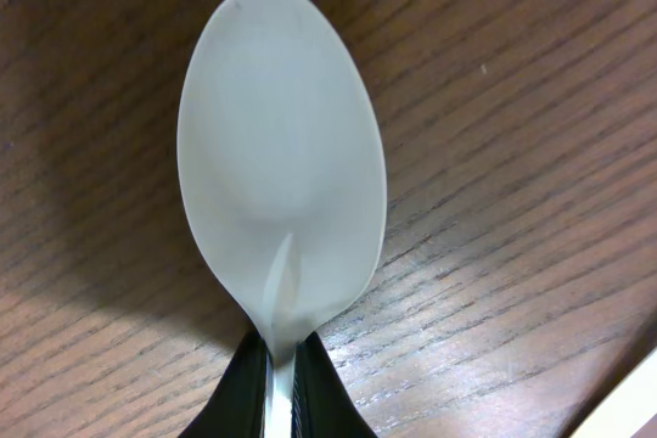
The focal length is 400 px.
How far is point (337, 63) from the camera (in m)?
0.070
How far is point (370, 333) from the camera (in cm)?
9.5
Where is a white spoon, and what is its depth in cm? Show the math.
Position in the image: (280, 162)
Opposite edges: (193, 230), (386, 194)
Size in the image = sqrt((386 - 193)**2 + (230 - 194)**2) = 196 px
Physical size ~ 4.0 cm
Depth = focal length * physical size / size in the image = 400 * 4.0 / 196 = 8.2 cm
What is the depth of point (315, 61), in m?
0.070
